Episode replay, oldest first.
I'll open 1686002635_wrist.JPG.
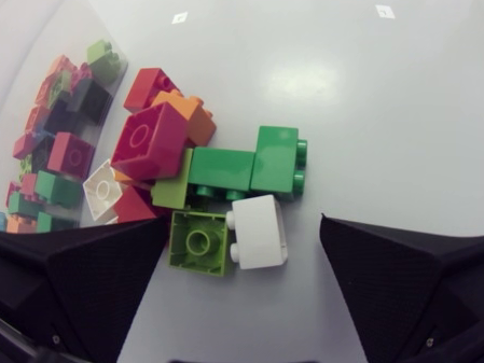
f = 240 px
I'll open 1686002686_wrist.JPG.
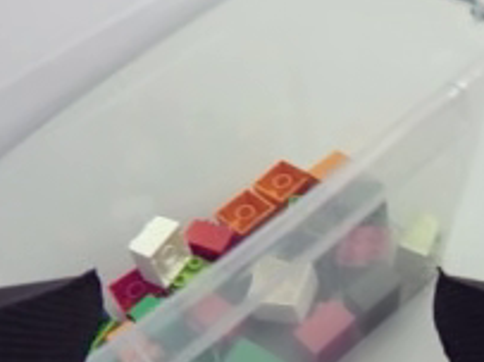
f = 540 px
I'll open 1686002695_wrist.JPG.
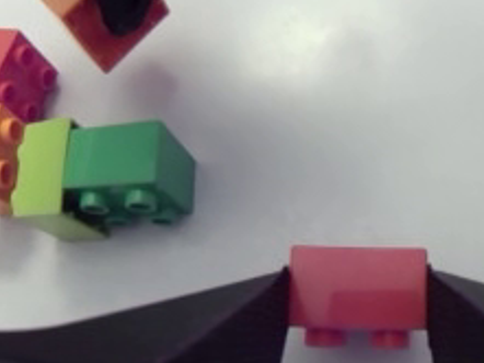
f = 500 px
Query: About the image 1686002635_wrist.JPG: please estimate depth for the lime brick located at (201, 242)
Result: Approximately 128 mm.
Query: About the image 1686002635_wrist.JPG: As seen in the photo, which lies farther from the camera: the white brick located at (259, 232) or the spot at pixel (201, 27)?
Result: Looks like the spot at pixel (201, 27).
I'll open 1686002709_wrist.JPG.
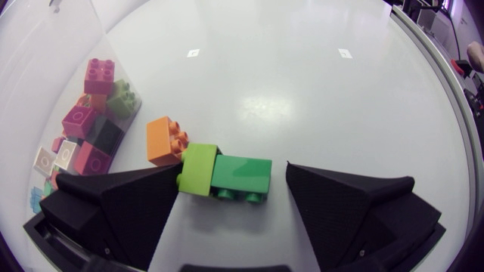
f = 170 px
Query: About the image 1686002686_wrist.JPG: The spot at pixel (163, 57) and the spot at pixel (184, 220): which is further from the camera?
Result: The spot at pixel (184, 220) is the more distant one.
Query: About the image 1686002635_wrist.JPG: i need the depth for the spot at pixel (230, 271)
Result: 131 mm from the camera.
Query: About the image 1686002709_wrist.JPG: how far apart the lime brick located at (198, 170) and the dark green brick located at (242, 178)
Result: Close to 24 mm.
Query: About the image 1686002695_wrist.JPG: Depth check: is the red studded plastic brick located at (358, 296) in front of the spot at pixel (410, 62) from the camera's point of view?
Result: yes
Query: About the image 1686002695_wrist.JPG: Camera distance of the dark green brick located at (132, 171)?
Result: The dark green brick located at (132, 171) sits about 137 mm away.
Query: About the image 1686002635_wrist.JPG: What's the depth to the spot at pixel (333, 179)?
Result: About 132 mm.
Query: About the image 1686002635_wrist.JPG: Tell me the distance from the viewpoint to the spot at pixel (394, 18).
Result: Roughly 142 mm.
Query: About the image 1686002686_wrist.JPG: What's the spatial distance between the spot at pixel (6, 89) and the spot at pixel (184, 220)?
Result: I get 151 mm.
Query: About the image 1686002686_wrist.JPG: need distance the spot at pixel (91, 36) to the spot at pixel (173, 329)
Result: That's roughly 183 mm.
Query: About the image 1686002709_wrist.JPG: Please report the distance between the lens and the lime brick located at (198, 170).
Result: Roughly 90 mm from the viewpoint.
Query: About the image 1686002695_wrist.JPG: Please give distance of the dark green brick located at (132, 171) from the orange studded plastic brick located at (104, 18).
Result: I get 48 mm.
